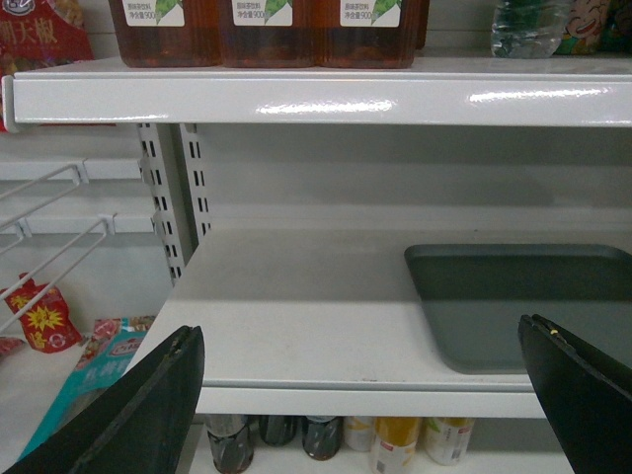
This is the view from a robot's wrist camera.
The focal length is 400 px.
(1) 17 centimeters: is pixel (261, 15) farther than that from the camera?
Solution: Yes
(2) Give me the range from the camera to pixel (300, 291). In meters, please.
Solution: About 0.537 meters
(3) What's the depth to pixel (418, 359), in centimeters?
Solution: About 42.5 centimeters
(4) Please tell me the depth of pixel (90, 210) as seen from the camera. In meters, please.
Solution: About 0.652 meters
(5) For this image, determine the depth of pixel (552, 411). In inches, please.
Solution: About 3.6 inches
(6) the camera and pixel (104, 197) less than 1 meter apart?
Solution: Yes
